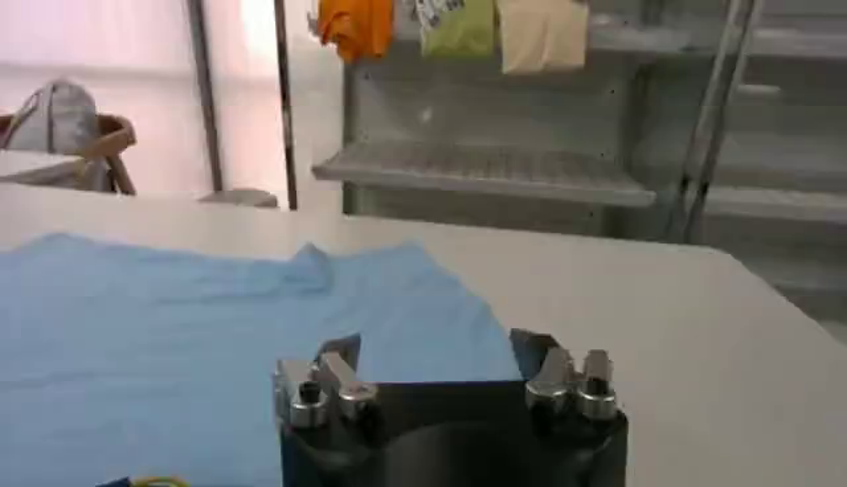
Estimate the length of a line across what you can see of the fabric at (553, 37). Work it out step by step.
Physical size ≈ 19.0 cm
Opposite edges: (502, 37), (586, 37)
Apparent size = 586 − 502 = 84 px
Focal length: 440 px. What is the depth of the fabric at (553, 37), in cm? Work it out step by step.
Distance from the camera = focal length × physical size ÷ apparent size = 440 × 19.0 ÷ 84 = 99.5 cm
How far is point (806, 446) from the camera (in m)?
0.284
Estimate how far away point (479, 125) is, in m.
1.443
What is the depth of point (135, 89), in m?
1.854
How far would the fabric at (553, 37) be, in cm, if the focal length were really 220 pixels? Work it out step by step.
Distance from the camera = focal length × physical size ÷ apparent size = 220 × 19.0 ÷ 84 = 49.8 cm
